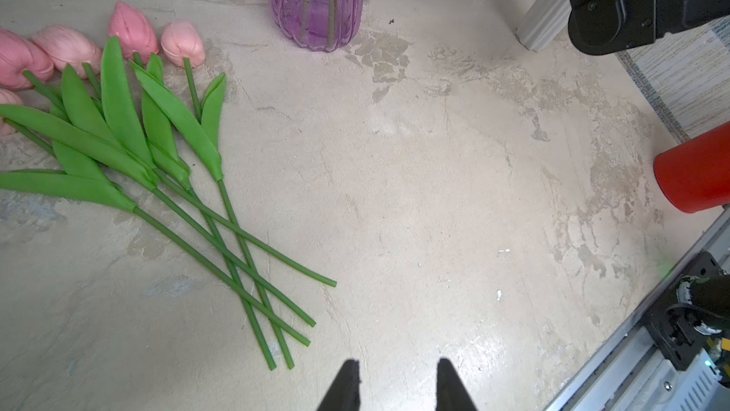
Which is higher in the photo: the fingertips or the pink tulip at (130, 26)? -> the pink tulip at (130, 26)
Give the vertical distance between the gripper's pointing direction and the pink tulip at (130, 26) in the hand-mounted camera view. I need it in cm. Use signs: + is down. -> -10.8
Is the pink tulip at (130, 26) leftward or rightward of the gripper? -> left
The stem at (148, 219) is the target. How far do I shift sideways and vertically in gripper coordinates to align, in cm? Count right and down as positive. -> [-20.7, 2.5]
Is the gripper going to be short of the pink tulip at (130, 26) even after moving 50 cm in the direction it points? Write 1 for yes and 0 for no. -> 0
